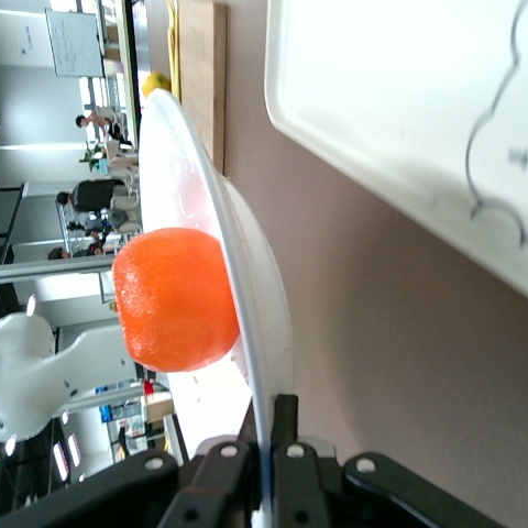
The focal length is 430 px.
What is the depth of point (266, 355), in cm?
14.8
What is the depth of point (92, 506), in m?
0.10
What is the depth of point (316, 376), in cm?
39.6
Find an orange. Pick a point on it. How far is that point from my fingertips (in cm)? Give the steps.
Where the fingertips would meet: pixel (276, 420), depth: about 16.4 cm
Orange: pixel (177, 318), depth: about 17.4 cm
Ahead = object depth - fingertip depth = 17.4 - 16.4 = 1.0 cm
Right of the fingertips: about -4.1 cm
Down from the fingertips: about -3.8 cm
Straight-line distance = sqrt(ahead^2 + right^2 + down^2) = sqrt(1.0^2 + (-4.1)^2 + (-3.8)^2) = 5.7 cm
